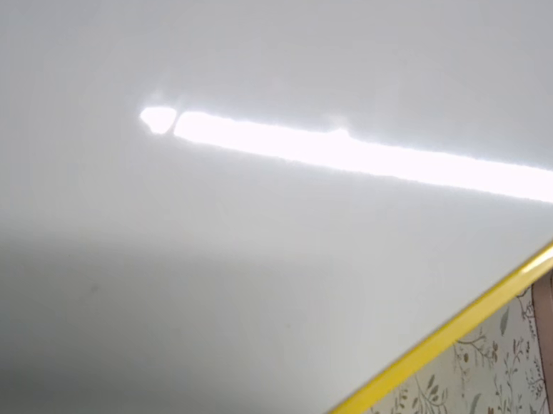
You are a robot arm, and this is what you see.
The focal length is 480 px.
If you measured straight from the spot at 422,28 to the spot at 463,21 with a ruler, what would you get? I need it in meters. 0.008 m
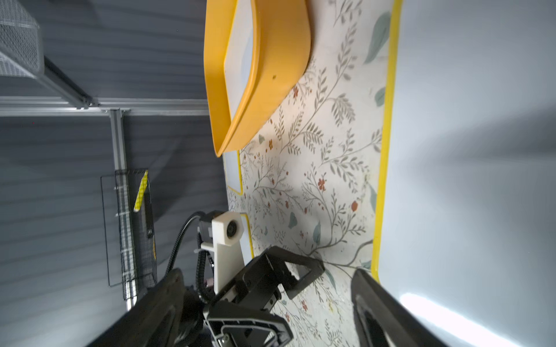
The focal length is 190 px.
If you measured straight from the spot at 248,231 to the spot at 265,276 with a ruler, what would you get? I need it in meters. 0.311 m
